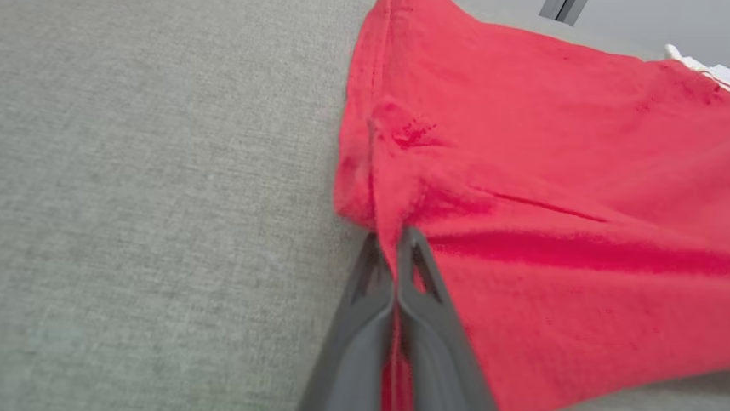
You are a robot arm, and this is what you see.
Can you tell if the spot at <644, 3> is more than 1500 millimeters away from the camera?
no
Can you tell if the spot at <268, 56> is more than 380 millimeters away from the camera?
no
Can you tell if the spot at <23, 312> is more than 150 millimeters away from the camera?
no
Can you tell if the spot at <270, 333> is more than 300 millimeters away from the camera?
no
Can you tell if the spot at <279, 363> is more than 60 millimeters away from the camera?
yes
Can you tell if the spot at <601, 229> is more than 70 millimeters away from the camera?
yes
